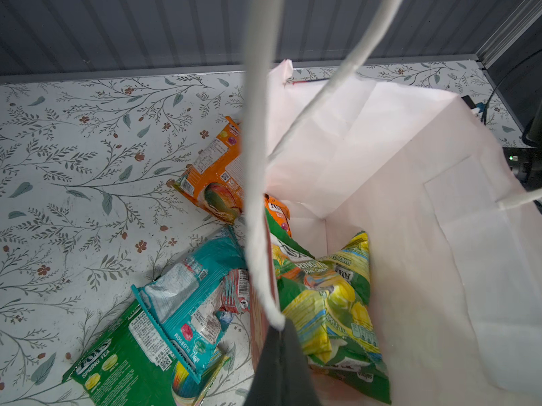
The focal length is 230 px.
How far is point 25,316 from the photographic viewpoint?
1.034 feet

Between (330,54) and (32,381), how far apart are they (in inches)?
29.43

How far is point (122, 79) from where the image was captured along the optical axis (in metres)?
0.468

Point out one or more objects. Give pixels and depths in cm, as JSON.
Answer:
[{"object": "green packet", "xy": [112, 365], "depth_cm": 27.9}, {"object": "teal packet", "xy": [187, 302], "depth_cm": 28.9}, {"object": "orange packet", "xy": [215, 175], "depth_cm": 35.4}]

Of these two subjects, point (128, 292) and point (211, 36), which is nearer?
point (128, 292)

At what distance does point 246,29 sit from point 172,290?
0.480 m

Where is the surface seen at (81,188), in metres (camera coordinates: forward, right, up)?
(0.383, -0.306, 0.022)

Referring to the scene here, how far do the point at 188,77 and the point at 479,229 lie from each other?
20.79 inches

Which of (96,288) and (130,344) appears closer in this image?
(130,344)

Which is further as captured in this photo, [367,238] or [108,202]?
[108,202]

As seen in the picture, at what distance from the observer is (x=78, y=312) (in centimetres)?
32.1

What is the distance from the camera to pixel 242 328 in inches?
12.94

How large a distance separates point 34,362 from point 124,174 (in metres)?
0.258

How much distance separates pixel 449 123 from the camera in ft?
0.599

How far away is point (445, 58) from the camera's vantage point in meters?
0.576

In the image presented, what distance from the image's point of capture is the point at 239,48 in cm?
50.6

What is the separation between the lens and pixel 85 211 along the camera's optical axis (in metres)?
0.369

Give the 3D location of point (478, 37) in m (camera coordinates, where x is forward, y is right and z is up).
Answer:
(0.579, 0.549, 0.411)
